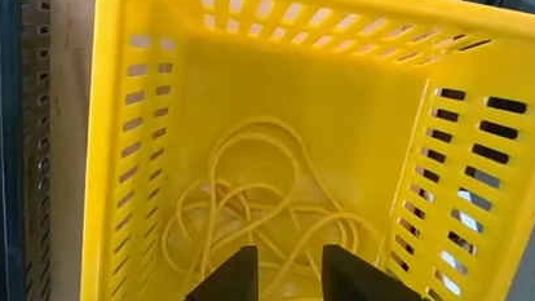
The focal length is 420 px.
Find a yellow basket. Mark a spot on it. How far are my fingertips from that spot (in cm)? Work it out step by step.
Where the fingertips would meet: pixel (293, 260), depth ≈ 11.0 cm
Yellow basket: pixel (370, 100), depth ≈ 15.0 cm
Ahead = object depth - fingertip depth = 15.0 - 11.0 = 4.0 cm
Right of the fingertips ≈ 3.1 cm
Down from the fingertips ≈ -5.0 cm
Total distance = √(ahead² + right² + down²) = √(4.0² + 3.1² + (-5.0)²) = 7.1 cm
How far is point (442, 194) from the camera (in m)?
0.138
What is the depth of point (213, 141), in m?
0.152
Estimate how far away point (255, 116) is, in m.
0.149
